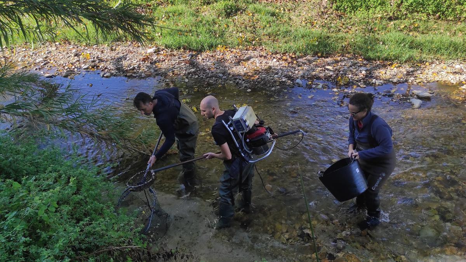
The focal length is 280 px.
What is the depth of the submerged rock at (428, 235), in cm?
345.3
